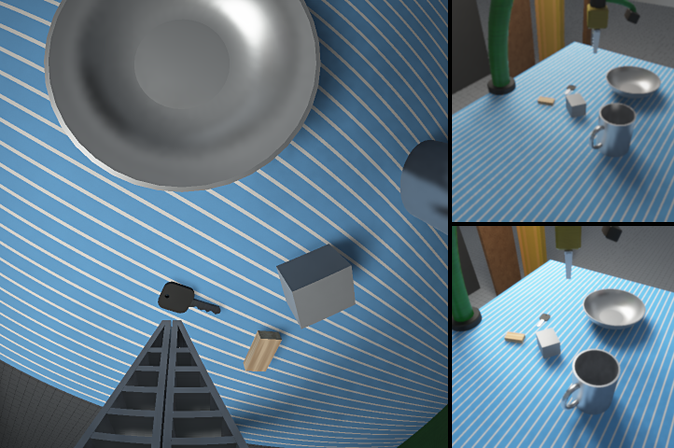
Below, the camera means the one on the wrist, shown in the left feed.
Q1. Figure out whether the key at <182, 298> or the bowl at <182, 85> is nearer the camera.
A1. bowl

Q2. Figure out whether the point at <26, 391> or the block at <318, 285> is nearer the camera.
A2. block at <318, 285>

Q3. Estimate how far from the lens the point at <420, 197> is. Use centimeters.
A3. 22.5

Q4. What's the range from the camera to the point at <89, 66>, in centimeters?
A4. 16.4

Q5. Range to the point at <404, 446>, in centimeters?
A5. 108.0

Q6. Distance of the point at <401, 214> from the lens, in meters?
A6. 0.263

